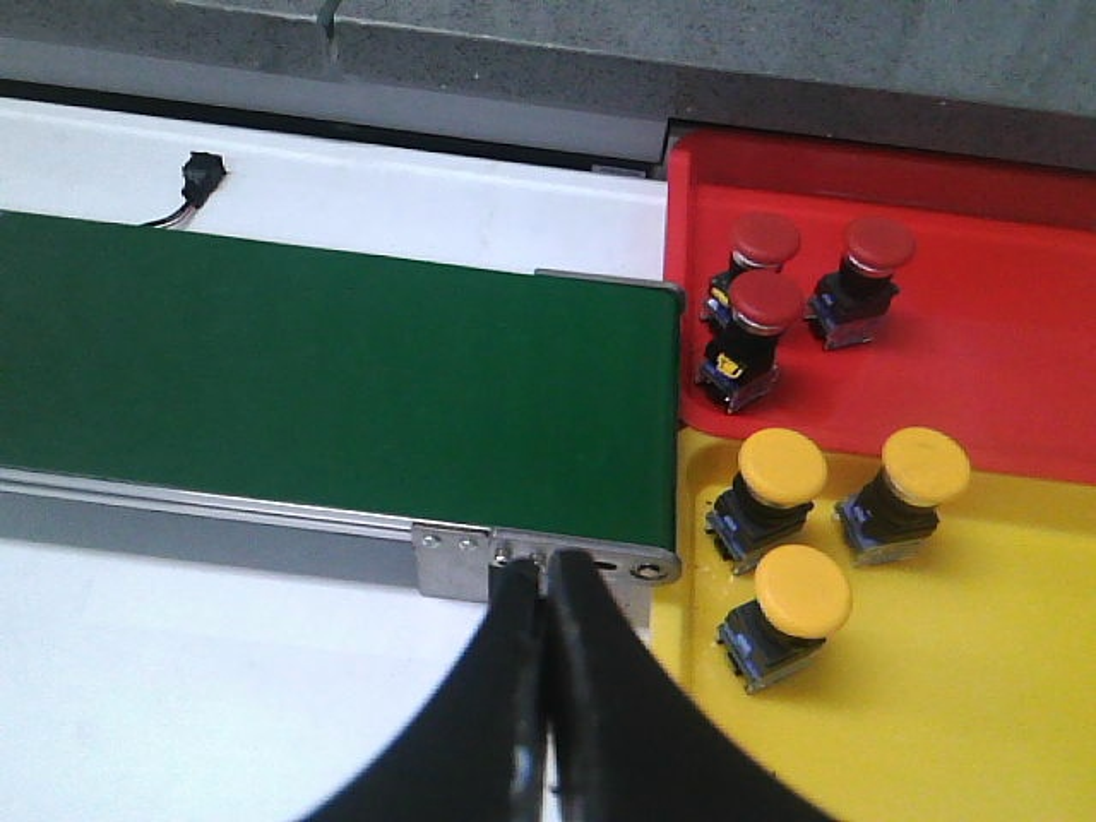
Q: How much is the distance from the red button at pixel [766, 238] to the red tray at pixel [983, 350]? Measure in cm.
A: 16.8
Q: Grasp planning: width of the yellow button at pixel [805, 595]? Measure in cm.
A: 3.6
Q: Find the distance between the yellow tray at pixel [946, 706] and the camera. Measure in cm.
A: 38.2
Q: What is the depth value of the yellow button at pixel [805, 595]? Measure in cm.
A: 33.1
Q: Before I do anything, I need to know how wide the red button at pixel [766, 238] is. Measure in cm.
A: 3.6
